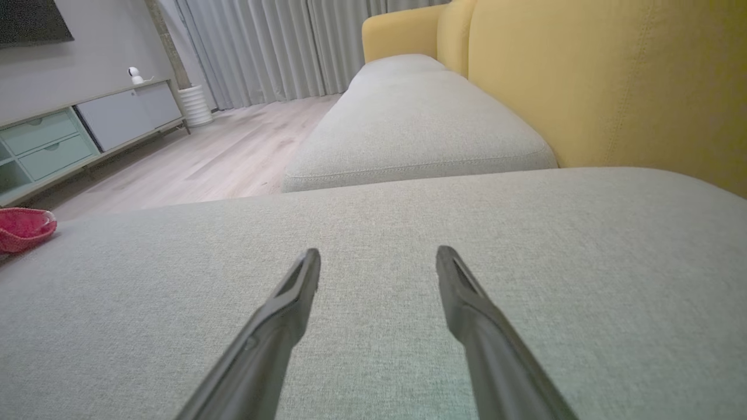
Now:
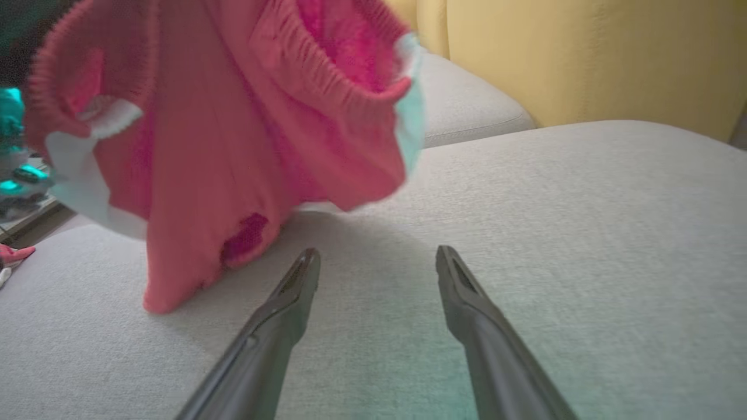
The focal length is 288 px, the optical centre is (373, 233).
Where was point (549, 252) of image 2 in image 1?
[593, 329]
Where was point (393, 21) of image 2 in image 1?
moved
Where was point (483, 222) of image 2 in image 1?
[518, 281]
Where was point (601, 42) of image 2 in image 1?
[637, 85]
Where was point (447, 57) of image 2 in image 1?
[465, 75]
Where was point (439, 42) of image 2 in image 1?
[458, 60]
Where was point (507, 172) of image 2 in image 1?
[540, 220]
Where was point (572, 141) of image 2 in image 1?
[606, 190]
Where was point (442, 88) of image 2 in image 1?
[462, 111]
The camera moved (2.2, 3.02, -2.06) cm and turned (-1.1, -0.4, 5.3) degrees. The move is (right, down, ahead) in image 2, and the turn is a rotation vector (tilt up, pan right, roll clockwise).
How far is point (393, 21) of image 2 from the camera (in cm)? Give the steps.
Match in image 1: it moved, so can't triangulate
Depth ≈ 11.2 cm
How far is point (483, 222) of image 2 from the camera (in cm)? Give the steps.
Match in image 1: (518, 281)
Lens distortion: small
Corrected for the turn = (518, 281) rotated by (1.1, 0.4, -5.3) degrees = (524, 262)
Disparity in x = 524 - 483 = 41 px
Pixels from centre = 524 - 373 = 151 px
Depth = (focal length × move right - pixels from centre × move ahead) / disparity = (288 × 2.2 - 151 × (-2.06)) / 41 = (633.6 - (-311.06)) / 41 = 944.66 / 41 = 23.0 cm
